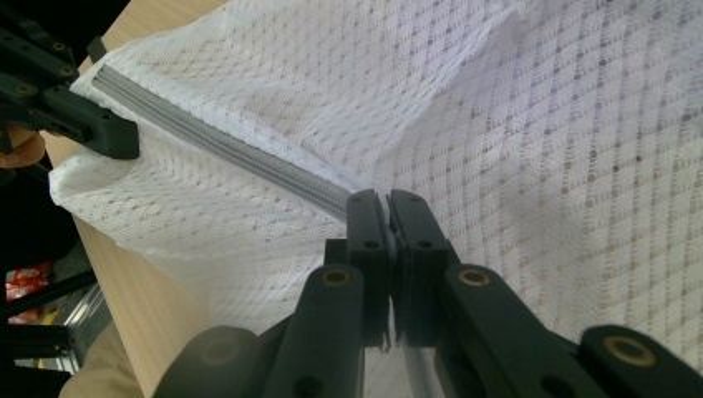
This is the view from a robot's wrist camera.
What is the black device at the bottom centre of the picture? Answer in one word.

Gripper

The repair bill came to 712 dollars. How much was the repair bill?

712 dollars

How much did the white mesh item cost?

Can't tell from the photo.

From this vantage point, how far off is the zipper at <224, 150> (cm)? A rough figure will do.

That's 15 centimeters.

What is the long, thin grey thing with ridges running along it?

A zipper

